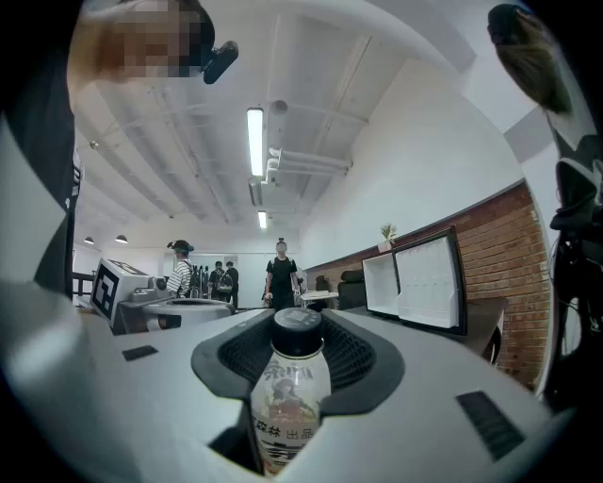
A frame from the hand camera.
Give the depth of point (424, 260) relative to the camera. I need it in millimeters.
579

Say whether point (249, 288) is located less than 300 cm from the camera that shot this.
no

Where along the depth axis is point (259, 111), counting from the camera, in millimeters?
1278

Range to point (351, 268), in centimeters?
238.1

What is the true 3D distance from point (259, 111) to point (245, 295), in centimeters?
499.4

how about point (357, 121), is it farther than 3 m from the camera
no

